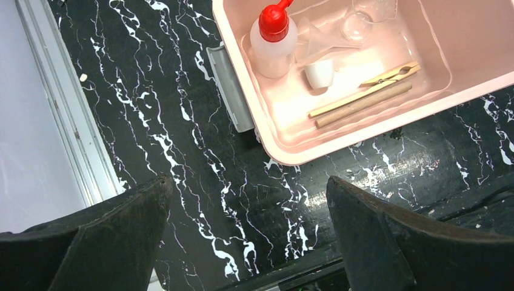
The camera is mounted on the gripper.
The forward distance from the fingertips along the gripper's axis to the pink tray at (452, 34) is 24 centimetres.
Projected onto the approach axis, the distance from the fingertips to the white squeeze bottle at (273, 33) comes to 20 centimetres.
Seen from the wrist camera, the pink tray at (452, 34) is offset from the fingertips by 26 centimetres to the right.
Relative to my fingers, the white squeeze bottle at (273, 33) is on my right.
